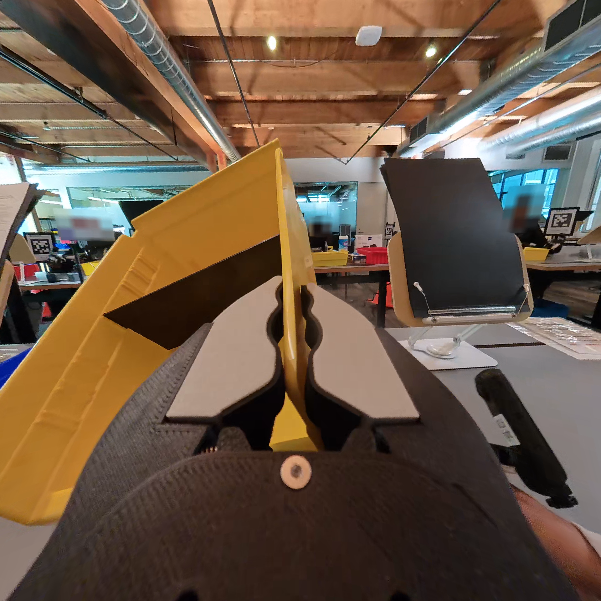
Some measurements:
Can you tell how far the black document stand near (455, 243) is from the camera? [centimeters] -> 61.9
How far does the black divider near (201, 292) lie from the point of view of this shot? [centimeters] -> 23.5
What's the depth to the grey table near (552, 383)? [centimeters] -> 55.9
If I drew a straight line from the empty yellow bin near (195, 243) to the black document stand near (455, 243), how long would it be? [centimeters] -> 59.6
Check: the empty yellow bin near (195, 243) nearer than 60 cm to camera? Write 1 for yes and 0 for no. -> 1
